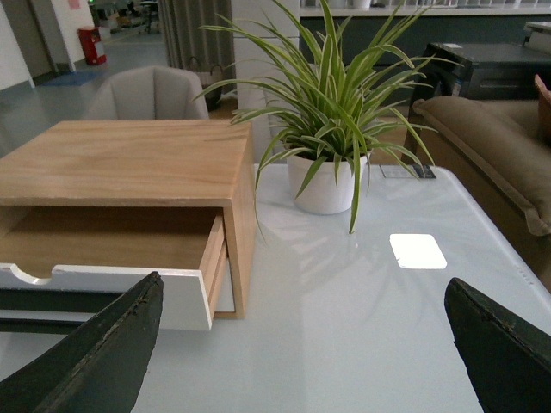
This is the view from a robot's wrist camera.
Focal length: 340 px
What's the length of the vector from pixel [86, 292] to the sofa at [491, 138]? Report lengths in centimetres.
132.9
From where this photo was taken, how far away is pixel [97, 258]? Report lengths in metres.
0.418
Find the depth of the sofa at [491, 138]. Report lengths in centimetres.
120.0
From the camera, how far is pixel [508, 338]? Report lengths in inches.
2.9
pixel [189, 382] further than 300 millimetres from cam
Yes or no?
Yes.
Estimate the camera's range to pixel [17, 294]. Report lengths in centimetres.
32.3
